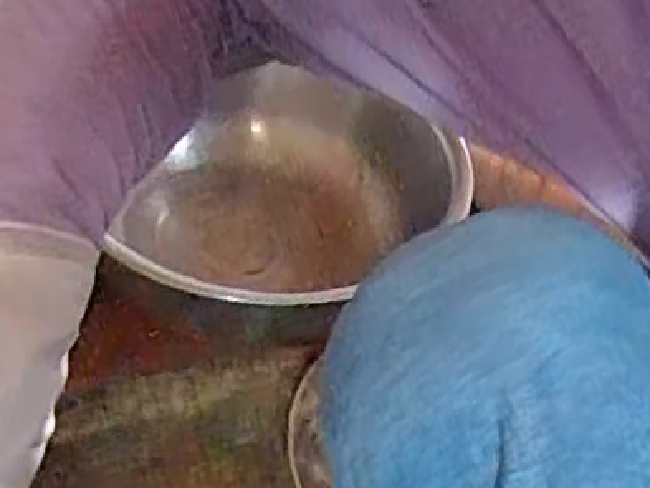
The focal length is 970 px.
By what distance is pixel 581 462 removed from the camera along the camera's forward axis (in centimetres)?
28.0

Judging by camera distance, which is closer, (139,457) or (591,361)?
(591,361)

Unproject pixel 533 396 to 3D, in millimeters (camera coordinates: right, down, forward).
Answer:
(57, 42, 272)

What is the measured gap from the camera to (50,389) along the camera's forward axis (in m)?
0.304

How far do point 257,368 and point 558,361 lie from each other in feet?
1.876

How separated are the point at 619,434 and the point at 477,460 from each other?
0.041 m

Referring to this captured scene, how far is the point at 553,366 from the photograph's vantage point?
10.83 inches

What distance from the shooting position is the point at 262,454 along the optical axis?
819mm

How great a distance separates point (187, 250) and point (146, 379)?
0.123m

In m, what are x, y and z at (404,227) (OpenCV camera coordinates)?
(0.068, -0.014, 0.853)

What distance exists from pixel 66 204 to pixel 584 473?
0.177 m

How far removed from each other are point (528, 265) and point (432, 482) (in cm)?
7.1

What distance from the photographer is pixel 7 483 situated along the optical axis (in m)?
0.295

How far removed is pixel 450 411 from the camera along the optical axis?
28.2cm

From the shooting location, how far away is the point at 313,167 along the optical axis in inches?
36.67

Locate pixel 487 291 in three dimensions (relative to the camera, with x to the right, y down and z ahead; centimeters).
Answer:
(4.7, 1.4, 28.7)

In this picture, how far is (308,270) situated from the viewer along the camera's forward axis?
870 millimetres

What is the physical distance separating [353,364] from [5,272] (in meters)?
0.113

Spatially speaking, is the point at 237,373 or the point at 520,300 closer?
the point at 520,300

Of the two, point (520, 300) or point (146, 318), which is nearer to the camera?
point (520, 300)

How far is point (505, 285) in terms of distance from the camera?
287 millimetres
